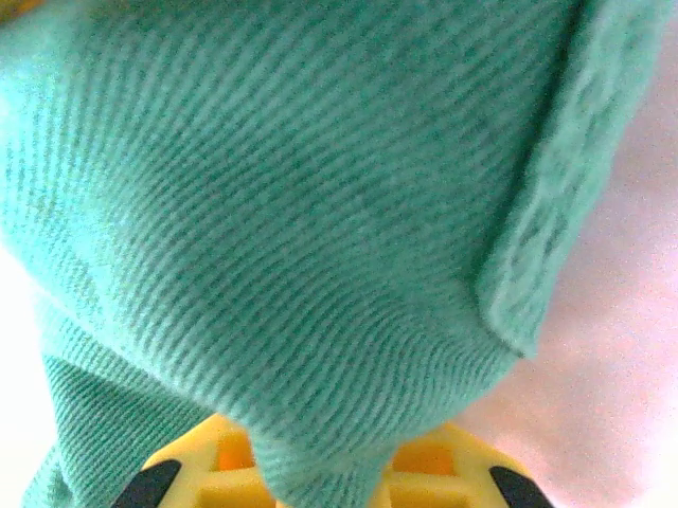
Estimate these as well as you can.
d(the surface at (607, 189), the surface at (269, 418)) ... 6.3cm
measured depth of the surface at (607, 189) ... 6.6cm
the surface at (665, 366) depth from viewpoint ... 6.8cm
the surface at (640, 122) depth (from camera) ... 6.2cm
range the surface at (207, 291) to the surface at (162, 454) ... 2.9cm
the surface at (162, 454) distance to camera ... 6.3cm
